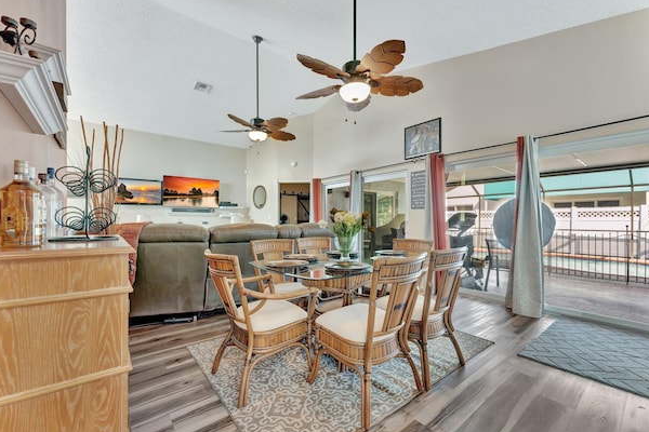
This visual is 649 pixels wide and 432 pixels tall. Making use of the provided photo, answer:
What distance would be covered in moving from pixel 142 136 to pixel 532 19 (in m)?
7.97

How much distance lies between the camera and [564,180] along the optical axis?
383 cm

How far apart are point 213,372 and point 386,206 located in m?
4.38

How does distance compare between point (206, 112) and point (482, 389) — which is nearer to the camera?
point (482, 389)

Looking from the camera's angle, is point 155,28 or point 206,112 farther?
point 206,112

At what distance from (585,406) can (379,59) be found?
9.15 feet

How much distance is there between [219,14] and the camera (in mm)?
3916

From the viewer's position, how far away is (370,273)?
2.10m

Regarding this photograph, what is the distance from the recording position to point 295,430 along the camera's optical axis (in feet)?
4.90

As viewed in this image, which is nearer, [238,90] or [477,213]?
[477,213]

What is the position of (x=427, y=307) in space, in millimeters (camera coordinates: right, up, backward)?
(684, -607, -1832)

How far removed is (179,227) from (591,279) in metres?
6.14

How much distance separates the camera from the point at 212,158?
8.01 metres

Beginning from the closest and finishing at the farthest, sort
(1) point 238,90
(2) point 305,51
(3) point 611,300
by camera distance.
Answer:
(3) point 611,300, (2) point 305,51, (1) point 238,90

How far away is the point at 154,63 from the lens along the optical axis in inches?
191

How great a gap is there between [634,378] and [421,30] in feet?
13.0

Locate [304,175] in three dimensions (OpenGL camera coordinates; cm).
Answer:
(-52, 105, -716)

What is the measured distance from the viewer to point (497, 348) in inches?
97.2

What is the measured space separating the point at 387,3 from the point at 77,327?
12.4 feet

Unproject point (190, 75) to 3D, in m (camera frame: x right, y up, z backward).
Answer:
(-2.57, 2.71, -5.30)

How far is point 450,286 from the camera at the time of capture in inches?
79.0

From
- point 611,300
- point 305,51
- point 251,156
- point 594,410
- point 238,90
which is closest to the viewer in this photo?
point 594,410

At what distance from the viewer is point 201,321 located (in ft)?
10.0
